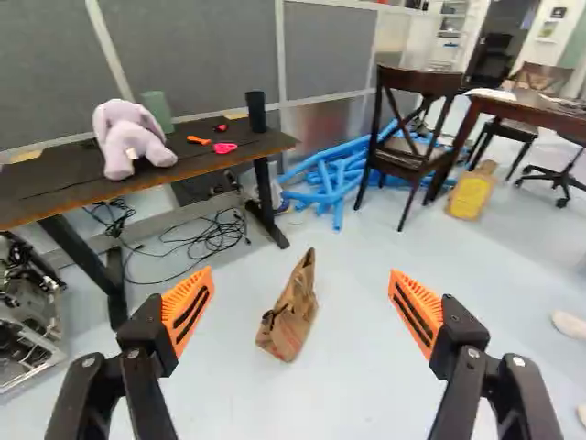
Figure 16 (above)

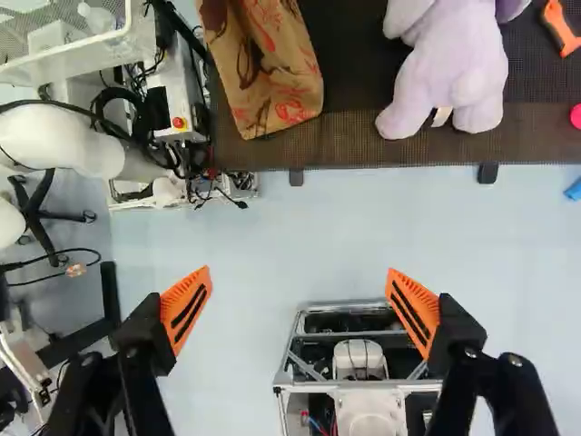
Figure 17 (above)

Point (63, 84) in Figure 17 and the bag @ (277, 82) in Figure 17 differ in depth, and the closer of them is the bag @ (277, 82) in Figure 17.
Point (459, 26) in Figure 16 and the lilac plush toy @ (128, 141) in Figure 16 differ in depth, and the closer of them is the lilac plush toy @ (128, 141) in Figure 16.
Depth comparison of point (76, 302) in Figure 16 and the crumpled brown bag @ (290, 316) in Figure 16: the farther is point (76, 302) in Figure 16.
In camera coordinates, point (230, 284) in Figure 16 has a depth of 1.167 m.
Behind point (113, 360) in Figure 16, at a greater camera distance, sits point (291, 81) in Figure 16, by 1.282 m.
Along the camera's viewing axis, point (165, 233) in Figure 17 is 1.279 m out.
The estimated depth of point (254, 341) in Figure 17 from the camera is 1.232 m.
